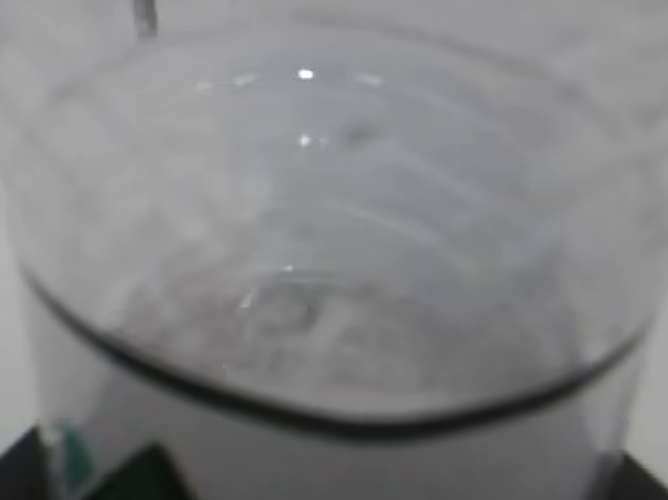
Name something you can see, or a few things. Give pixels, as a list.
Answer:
- bottle (343, 241)

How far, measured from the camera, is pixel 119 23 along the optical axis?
1.027 ft

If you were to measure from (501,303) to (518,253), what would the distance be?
24 millimetres

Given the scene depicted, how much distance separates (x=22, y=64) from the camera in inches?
12.16

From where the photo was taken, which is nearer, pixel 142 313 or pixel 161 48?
pixel 142 313

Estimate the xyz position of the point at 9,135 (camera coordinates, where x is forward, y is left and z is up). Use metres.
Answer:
(0.317, 0.120, 0.042)

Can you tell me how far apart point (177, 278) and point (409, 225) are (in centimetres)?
8.0

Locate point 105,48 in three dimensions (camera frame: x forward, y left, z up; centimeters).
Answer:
(31.5, 8.5, 7.4)

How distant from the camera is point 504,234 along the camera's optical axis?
0.974 feet

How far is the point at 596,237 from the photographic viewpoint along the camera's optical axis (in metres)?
0.30

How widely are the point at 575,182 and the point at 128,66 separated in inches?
6.74

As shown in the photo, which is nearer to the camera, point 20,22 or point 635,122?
point 20,22

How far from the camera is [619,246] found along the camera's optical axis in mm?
300

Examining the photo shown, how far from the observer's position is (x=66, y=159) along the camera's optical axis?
31.1 cm

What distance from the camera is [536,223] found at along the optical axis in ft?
0.99

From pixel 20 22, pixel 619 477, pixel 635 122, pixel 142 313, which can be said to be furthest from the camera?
pixel 635 122

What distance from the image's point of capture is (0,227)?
290 millimetres

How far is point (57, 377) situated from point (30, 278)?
48mm
